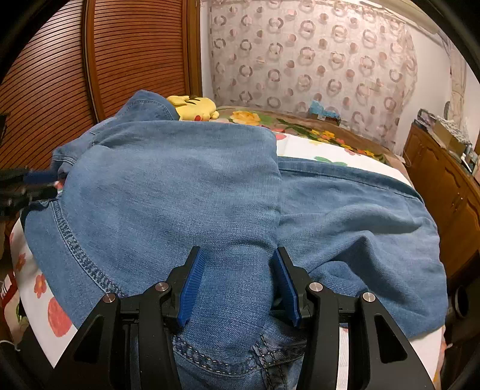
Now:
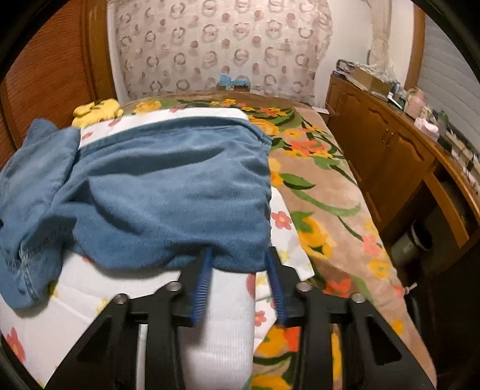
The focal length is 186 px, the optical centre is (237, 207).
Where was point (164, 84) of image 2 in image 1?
[254, 96]
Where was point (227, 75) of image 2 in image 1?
[319, 104]
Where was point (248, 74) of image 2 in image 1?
[338, 107]
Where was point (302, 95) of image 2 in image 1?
[385, 139]
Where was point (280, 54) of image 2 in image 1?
[371, 93]
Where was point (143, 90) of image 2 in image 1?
[231, 97]
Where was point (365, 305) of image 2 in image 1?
on the gripper
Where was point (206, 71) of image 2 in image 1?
[299, 94]
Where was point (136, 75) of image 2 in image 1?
[227, 80]
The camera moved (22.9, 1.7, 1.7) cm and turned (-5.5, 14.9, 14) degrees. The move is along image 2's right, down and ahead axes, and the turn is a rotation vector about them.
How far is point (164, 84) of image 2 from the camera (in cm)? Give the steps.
In image 1: (254, 96)
Lens distortion: too large to triangulate
Depth ~ 158.4 cm
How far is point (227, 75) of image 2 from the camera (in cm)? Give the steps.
In image 1: (319, 104)
Lens distortion: too large to triangulate
Depth ~ 153.1 cm
